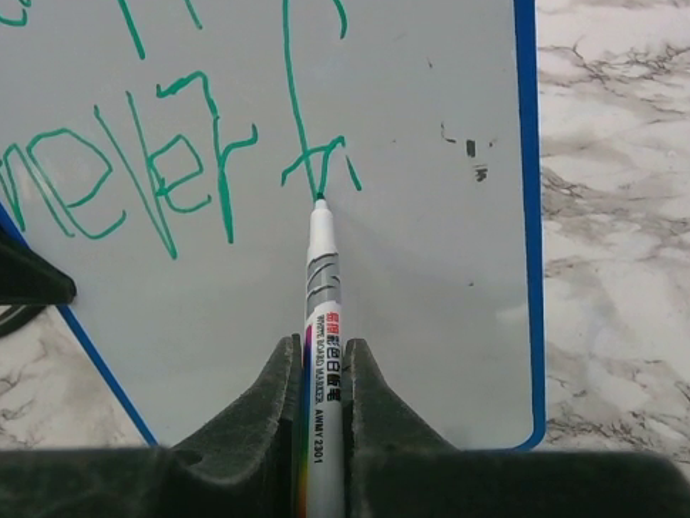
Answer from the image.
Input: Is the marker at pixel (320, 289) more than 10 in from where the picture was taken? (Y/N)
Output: N
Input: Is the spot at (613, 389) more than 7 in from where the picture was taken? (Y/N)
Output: Y
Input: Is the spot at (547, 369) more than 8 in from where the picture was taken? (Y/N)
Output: Y
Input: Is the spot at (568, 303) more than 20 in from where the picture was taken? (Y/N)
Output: N
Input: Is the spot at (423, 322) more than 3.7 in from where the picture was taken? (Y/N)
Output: Y
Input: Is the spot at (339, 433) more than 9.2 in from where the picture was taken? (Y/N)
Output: N
